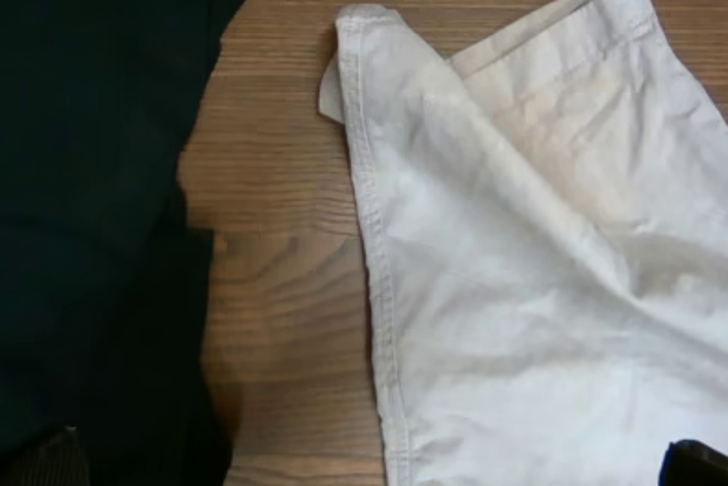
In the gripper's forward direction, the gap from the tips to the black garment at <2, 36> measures 24.9 centimeters.
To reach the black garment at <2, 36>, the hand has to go left.
